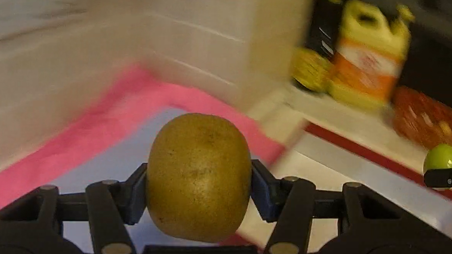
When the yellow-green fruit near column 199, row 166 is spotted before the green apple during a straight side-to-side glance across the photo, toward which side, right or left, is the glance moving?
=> right
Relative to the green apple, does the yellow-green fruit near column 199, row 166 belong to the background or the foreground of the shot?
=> the foreground
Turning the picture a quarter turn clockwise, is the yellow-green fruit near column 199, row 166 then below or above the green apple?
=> above
